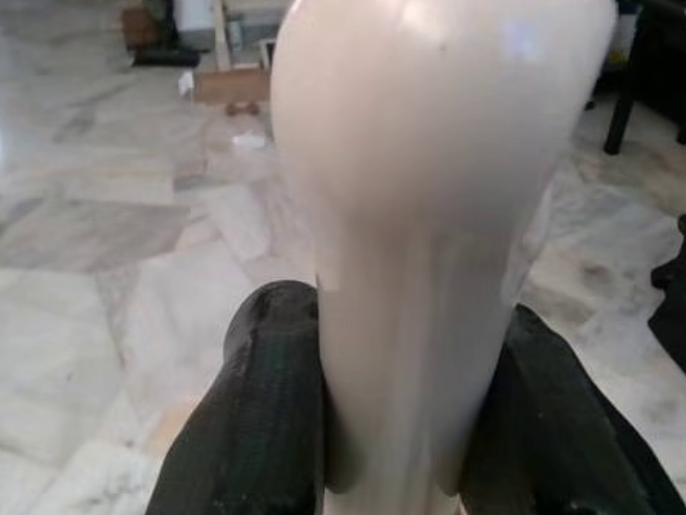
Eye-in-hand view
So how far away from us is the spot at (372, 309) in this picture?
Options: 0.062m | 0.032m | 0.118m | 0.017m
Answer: 0.062m
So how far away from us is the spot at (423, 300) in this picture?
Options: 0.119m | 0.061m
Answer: 0.061m
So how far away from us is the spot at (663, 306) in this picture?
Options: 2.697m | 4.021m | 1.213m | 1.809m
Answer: 1.213m
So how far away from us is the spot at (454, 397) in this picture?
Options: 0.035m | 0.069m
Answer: 0.069m
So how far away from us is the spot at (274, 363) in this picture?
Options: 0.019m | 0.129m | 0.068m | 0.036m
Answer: 0.068m
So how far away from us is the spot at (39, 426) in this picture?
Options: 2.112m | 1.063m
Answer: 1.063m
